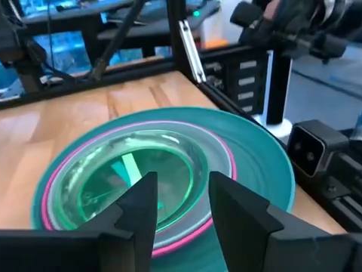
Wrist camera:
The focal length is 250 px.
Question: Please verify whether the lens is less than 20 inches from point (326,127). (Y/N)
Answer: Y

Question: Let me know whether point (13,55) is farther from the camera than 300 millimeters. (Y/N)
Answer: Y

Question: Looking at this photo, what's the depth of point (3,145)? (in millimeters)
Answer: That's 394 millimeters.

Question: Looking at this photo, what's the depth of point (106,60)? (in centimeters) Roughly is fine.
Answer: Depth: 55 centimeters.

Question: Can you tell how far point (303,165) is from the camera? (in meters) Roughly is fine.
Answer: That's 0.26 meters.

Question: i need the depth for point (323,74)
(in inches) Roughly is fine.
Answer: About 98 inches.

